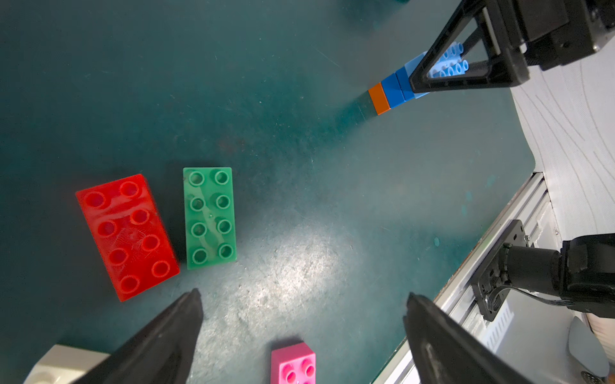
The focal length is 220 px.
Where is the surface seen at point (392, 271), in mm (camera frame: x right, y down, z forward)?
(99, 90, 244)

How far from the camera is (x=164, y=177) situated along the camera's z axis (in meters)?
0.15

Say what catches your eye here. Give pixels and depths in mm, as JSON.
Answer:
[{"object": "red brick", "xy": [127, 235], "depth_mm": 125}, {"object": "green brick", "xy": [209, 216], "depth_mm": 145}, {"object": "white brick", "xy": [63, 364], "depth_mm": 112}, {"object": "pink brick", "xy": [293, 364], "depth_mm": 161}]

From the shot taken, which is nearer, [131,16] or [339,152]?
[131,16]

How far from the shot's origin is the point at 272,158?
0.625ft

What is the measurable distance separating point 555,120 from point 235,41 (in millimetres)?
643

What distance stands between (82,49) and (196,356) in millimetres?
205

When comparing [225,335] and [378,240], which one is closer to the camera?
[225,335]

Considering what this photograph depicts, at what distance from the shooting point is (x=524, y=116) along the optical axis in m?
0.48

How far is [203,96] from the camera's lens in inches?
6.66

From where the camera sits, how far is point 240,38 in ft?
0.62

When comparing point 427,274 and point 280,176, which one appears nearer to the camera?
point 280,176

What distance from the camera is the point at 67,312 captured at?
12.3 cm

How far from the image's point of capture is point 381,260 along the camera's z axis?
0.782 ft

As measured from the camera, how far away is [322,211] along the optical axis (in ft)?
0.68

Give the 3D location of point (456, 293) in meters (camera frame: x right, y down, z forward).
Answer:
(0.210, 0.138, 0.297)

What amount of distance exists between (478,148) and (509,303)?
0.810ft

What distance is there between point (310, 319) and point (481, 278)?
0.927 ft
